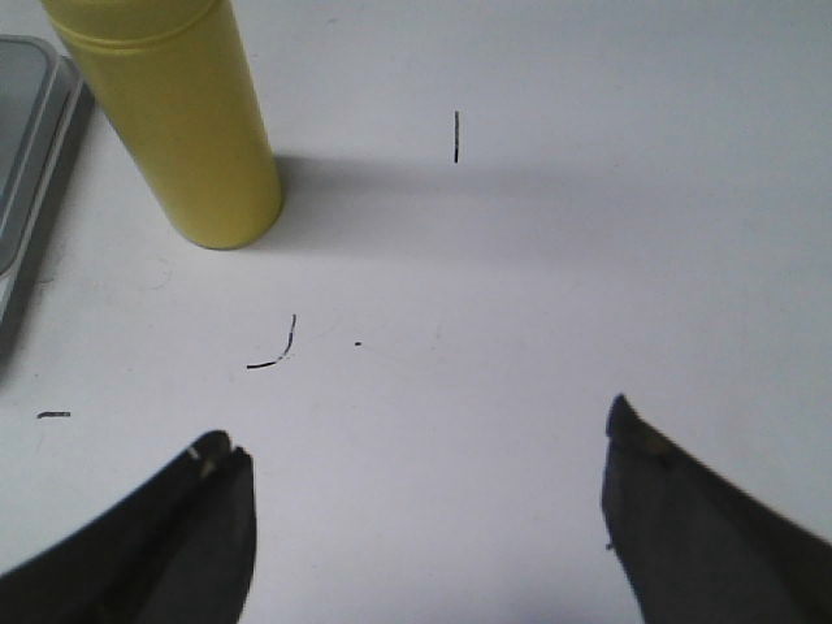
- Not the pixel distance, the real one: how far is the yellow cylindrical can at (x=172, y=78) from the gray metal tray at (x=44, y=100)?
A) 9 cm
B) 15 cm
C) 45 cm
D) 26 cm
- B) 15 cm
